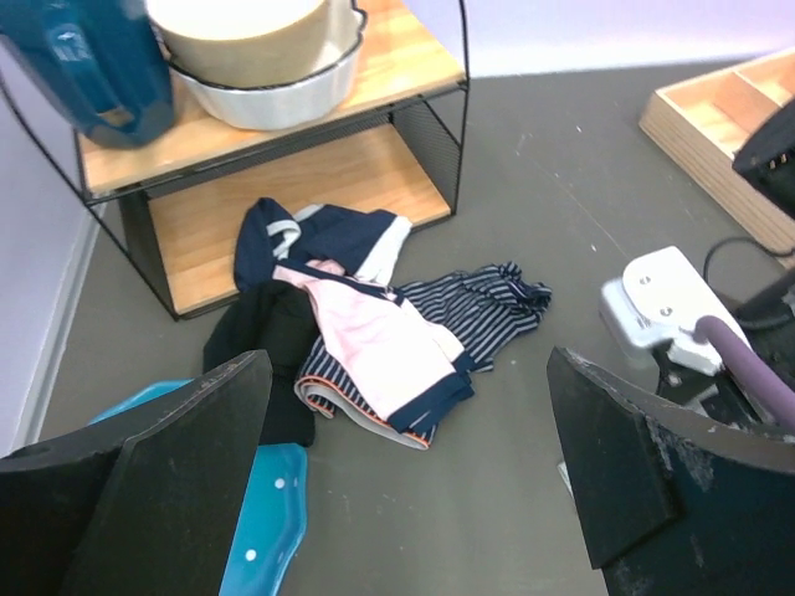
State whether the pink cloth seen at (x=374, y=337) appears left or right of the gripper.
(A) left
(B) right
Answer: A
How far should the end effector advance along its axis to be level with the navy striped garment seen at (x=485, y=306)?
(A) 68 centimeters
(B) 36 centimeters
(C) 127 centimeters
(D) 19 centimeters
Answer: D
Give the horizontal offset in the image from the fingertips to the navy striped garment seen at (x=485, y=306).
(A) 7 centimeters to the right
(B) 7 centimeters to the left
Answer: A
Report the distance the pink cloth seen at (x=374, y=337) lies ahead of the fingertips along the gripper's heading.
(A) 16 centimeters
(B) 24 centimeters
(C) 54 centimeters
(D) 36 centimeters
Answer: A
